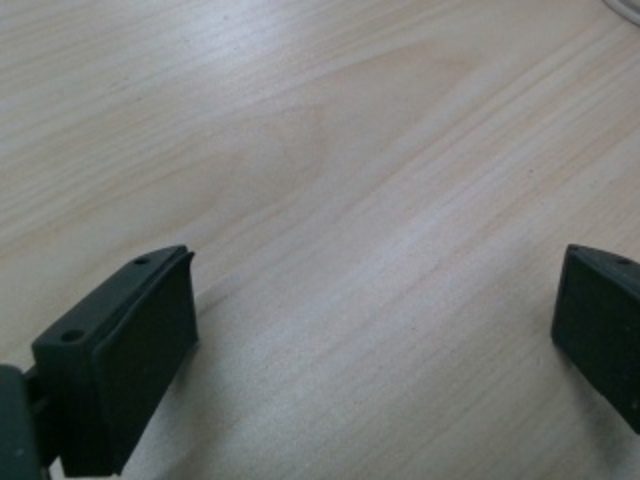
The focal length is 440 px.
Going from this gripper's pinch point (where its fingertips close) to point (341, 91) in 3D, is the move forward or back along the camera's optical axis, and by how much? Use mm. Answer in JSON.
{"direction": "forward", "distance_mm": 36}

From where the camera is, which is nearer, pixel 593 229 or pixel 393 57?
pixel 593 229

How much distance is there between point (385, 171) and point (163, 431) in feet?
0.30

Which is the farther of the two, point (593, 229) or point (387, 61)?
point (387, 61)

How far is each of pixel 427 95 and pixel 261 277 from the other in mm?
85

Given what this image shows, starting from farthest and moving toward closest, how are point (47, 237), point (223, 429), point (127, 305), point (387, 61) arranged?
point (387, 61) > point (47, 237) > point (223, 429) > point (127, 305)

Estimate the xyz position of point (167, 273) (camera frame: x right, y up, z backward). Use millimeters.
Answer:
(-28, -6, -81)

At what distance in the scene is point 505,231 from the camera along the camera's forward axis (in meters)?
0.12

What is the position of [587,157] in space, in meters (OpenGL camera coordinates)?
(0.083, 0.026, -0.132)

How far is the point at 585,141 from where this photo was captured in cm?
13.5

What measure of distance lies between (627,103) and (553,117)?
0.03 m

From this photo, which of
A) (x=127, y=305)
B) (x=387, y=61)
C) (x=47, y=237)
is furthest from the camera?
(x=387, y=61)

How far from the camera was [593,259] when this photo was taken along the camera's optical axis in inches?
3.14

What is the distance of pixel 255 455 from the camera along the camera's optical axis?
0.10 meters

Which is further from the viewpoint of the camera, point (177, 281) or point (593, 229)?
point (593, 229)

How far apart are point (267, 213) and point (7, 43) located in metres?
0.12

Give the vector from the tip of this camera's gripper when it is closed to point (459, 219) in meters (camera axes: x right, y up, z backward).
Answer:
(0.028, 0.014, -0.010)

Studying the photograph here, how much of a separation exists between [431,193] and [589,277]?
56mm

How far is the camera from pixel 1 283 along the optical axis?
12.0cm

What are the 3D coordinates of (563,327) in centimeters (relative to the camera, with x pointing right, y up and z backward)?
(5.3, -1.9, -9.3)

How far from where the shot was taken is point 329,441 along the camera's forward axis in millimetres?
99

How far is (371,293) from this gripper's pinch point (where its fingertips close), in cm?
0.7

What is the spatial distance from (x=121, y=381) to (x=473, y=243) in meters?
0.09

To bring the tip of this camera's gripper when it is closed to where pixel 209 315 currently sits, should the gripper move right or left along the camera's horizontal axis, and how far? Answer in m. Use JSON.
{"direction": "left", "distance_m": 0.041}

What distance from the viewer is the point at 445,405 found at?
0.330ft

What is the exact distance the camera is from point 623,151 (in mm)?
132

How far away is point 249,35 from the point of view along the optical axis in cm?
16.1
